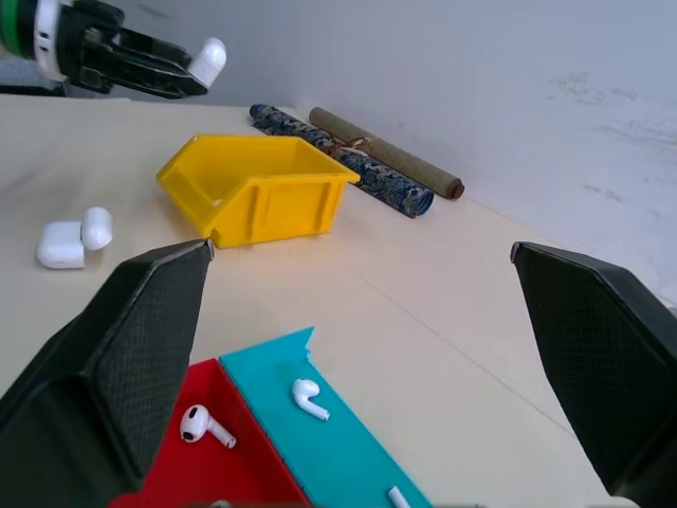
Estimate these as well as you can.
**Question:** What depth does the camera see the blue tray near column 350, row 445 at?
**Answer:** About 26.7 centimetres

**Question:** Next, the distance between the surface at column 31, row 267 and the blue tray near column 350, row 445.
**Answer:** About 30.6 centimetres

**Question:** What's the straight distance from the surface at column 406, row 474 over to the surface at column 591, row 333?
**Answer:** About 22.9 centimetres

